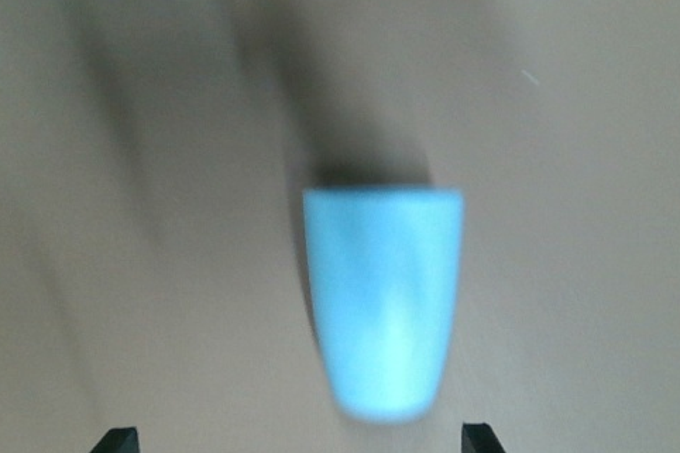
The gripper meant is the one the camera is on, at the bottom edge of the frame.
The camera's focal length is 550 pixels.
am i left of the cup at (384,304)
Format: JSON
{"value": true}
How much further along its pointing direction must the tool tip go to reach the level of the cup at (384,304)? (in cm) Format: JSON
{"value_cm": 11.1}
